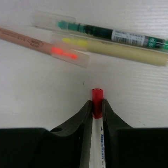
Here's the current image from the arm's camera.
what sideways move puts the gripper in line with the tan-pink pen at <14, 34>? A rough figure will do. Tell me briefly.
About 9 cm to the left.
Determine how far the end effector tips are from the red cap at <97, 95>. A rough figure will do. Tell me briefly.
The fingertips are 1 cm from the red cap at <97, 95>.
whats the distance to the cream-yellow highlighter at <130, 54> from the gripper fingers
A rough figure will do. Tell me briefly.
6 cm.
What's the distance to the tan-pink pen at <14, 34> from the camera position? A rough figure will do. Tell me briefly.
14 cm, roughly.
